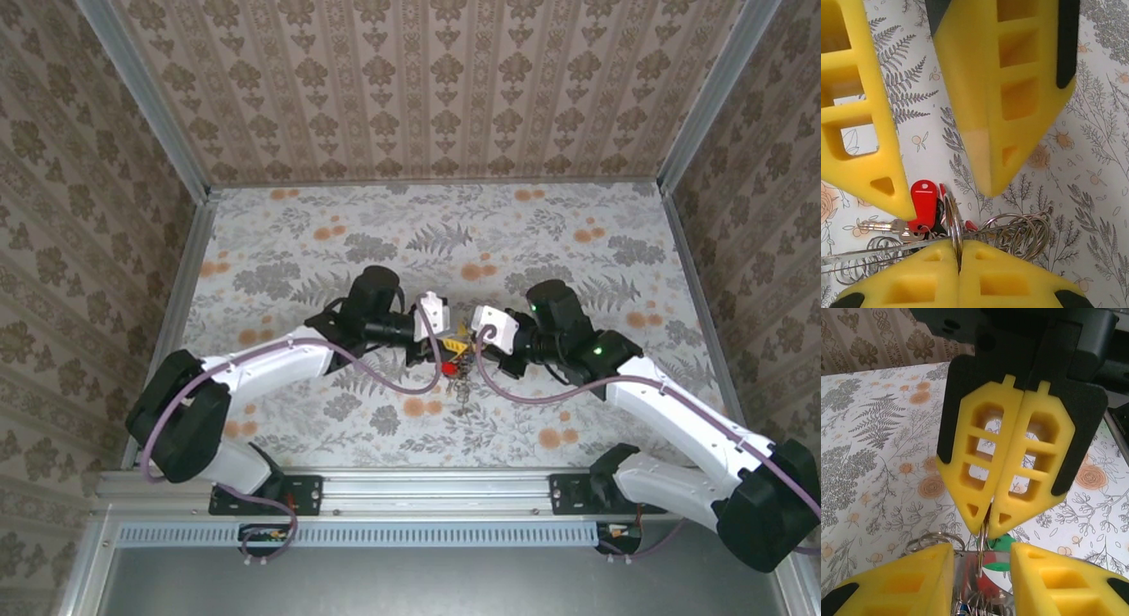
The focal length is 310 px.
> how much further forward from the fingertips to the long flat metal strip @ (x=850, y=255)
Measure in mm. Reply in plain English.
The fingertips would come level with the long flat metal strip @ (x=850, y=255) after a forward move of 103 mm.
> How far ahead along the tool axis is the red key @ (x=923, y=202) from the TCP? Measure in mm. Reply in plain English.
Projected onto the approach axis, the distance from the fingertips to the red key @ (x=923, y=202) comes to 125 mm.
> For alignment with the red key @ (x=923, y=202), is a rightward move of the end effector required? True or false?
false
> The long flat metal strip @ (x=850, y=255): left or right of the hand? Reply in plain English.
In this image, the long flat metal strip @ (x=850, y=255) sits on the gripper's left.
